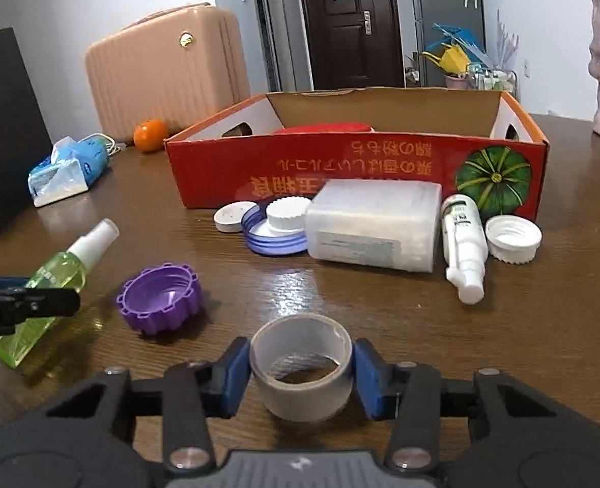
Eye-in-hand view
<question>Work out which of the spot at (253,127) and the spot at (457,15) is closer to the camera.</question>
<answer>Of the spot at (253,127) and the spot at (457,15), the one in front from the camera's view is the spot at (253,127).</answer>
<question>how far apart the spot at (313,323) and the spot at (537,404)</question>
<answer>Between the spot at (313,323) and the spot at (537,404), the distance is 9.4 cm.</answer>
<question>What's the z-distance of the spot at (77,181) from the camera?</question>
<answer>From where the picture was taken, the spot at (77,181) is about 48.4 cm away.</answer>
